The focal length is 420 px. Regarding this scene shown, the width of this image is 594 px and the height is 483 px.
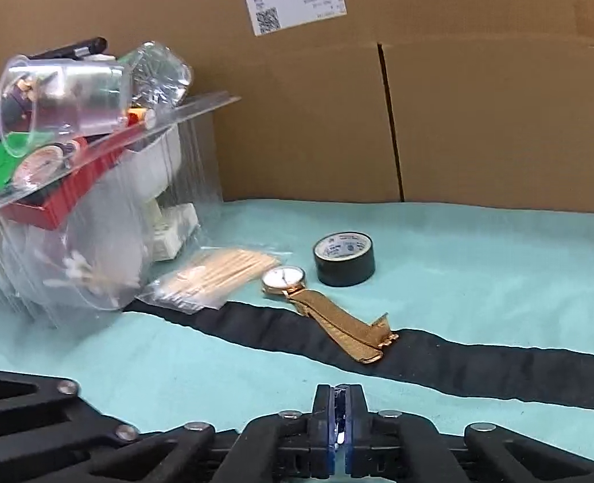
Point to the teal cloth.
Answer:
(531, 287)

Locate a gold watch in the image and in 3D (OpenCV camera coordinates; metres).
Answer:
[324,304], at (0.016, 0.036, 0.243)

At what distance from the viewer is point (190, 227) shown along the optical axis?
0.338 m

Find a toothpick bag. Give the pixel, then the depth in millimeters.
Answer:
[215, 275], 284 millimeters

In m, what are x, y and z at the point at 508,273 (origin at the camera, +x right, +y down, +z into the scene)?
(0.129, 0.017, 0.240)

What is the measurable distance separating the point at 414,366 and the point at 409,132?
0.192 m

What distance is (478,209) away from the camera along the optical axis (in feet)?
1.030

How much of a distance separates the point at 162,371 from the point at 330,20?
0.870 ft

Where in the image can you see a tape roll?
[344,258]

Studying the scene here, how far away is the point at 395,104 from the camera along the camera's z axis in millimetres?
306

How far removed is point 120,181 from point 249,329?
0.431 ft

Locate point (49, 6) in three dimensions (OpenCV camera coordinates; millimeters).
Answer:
(-305, -293, 402)

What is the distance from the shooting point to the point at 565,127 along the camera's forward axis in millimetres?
255

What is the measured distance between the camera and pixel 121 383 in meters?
0.218

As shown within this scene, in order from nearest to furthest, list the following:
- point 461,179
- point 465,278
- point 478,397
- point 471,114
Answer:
1. point 478,397
2. point 465,278
3. point 471,114
4. point 461,179

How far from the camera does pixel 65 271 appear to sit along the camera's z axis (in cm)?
24.8

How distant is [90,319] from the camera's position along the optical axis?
0.280m

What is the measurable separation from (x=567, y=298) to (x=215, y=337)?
20.4cm

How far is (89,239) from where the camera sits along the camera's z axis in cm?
25.2

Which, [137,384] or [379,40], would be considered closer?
[137,384]

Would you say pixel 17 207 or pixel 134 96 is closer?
pixel 17 207
